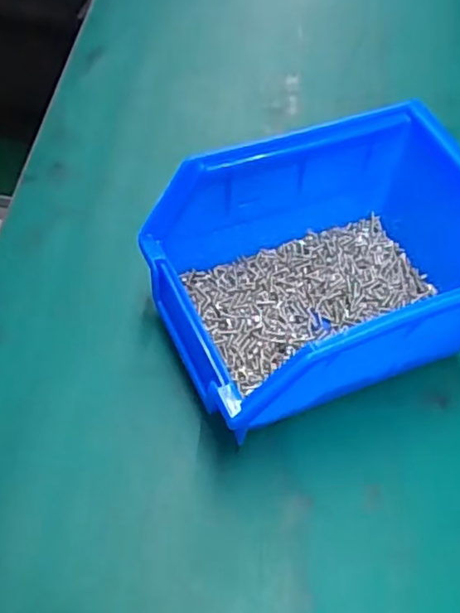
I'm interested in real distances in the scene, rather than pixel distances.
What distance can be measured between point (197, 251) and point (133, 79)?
0.598 ft

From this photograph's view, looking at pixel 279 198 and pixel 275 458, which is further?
pixel 279 198

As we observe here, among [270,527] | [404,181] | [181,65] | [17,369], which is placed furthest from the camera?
[181,65]

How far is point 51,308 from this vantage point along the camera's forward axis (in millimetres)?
309

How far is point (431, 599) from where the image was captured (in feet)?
0.758

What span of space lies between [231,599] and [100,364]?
0.405 feet

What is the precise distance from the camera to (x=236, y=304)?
0.963 ft

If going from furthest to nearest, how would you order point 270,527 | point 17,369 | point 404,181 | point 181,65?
point 181,65
point 404,181
point 17,369
point 270,527

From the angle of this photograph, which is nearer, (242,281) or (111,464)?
(111,464)

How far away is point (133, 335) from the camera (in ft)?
0.988

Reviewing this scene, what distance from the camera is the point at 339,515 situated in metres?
0.251

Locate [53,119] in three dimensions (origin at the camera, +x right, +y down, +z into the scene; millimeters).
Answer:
(-109, -114, 388)

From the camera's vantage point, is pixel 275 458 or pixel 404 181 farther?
pixel 404 181

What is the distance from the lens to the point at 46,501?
24.7cm

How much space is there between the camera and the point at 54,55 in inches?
25.03

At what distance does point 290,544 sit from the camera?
0.242 meters

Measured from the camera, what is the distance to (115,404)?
27.8cm

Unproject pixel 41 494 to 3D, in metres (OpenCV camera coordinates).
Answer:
(-0.080, 0.080, 0.248)

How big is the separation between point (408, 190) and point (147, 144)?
160 mm

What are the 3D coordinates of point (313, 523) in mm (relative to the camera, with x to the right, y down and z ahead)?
(35, 90, 248)

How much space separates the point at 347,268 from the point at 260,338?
0.063 metres

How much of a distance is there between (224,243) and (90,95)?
17.4 centimetres

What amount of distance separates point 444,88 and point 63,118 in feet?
0.829
